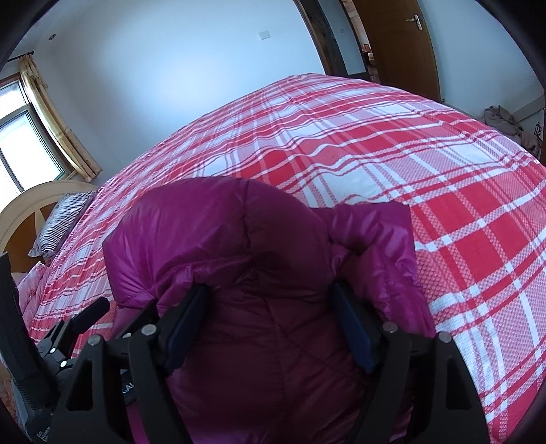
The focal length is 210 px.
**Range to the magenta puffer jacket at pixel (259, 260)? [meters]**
Roughly 0.104 m from the viewpoint.

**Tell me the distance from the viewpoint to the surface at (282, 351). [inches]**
3.6 in.

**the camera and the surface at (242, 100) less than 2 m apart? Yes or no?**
yes

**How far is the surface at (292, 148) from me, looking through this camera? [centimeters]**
27.7 cm.

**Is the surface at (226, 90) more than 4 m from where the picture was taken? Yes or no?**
no

